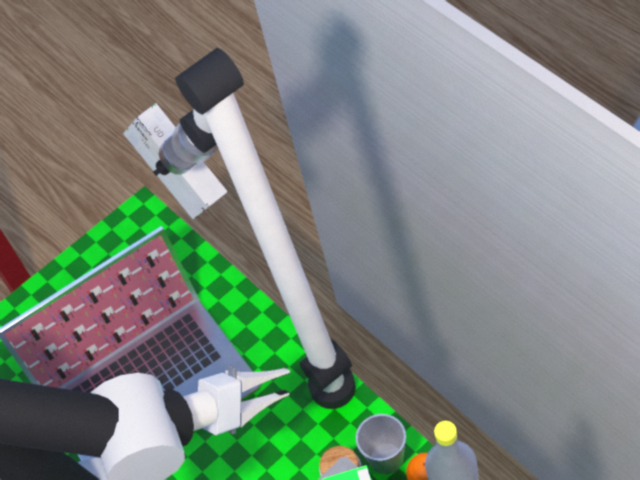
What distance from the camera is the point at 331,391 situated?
2.254 meters

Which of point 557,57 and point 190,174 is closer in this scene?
point 190,174

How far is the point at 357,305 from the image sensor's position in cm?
331.9

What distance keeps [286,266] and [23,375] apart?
2.191ft

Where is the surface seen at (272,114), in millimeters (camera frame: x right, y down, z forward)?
(-133, -352, 3814)

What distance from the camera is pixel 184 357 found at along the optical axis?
92.86 inches

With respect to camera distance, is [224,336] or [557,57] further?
[557,57]

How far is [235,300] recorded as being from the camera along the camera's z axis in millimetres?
2421

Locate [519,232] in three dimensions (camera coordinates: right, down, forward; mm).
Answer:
(335, -13, 2281)

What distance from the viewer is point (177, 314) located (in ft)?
7.904

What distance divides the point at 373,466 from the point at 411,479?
0.223 ft

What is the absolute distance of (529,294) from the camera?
2.428 metres

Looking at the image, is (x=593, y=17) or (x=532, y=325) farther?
(x=593, y=17)

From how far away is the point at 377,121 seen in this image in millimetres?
2439

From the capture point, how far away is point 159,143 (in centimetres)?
213.0

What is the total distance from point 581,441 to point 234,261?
1.177m

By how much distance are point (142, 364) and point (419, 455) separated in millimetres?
526
